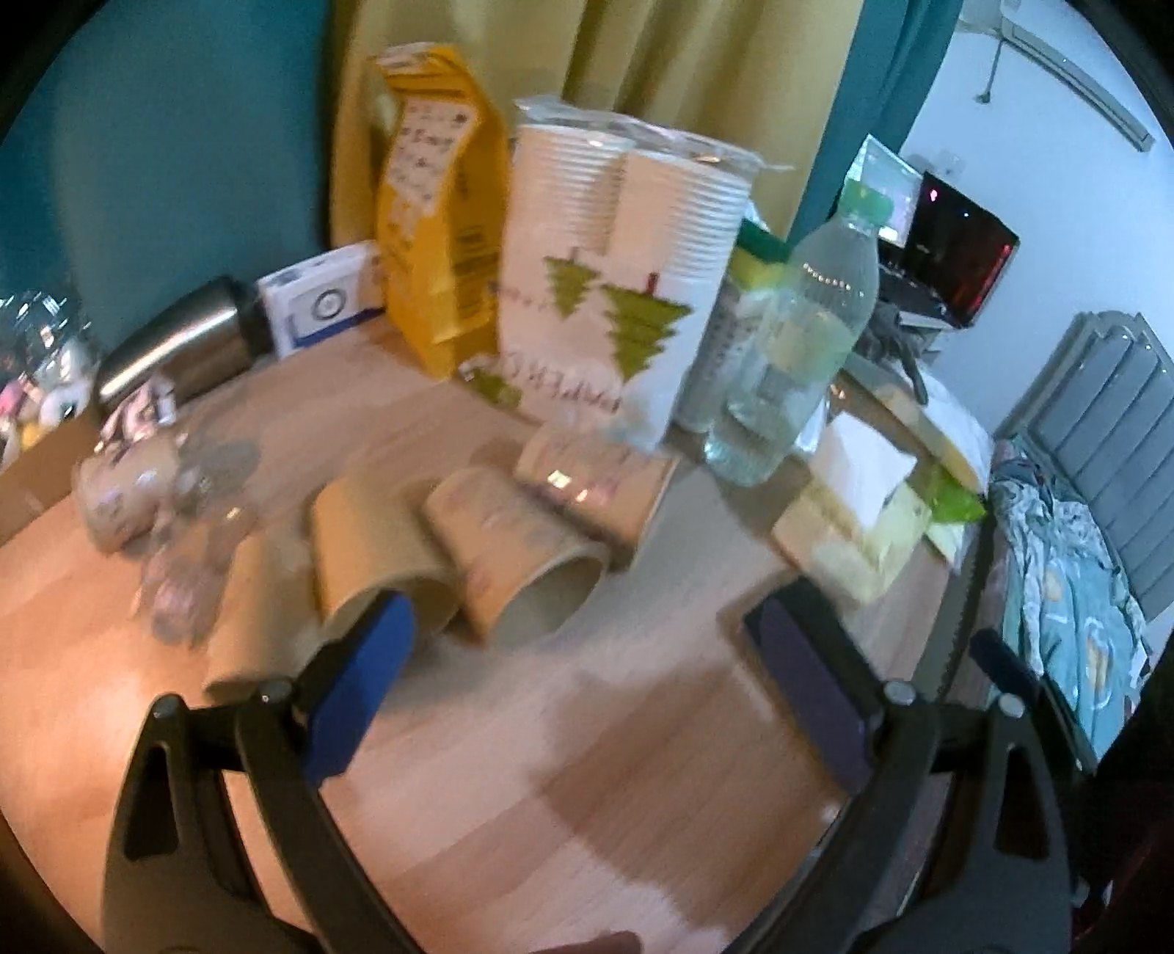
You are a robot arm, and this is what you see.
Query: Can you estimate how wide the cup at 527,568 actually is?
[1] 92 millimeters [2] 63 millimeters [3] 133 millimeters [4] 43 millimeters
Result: 2
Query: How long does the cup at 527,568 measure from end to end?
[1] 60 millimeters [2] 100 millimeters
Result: 2
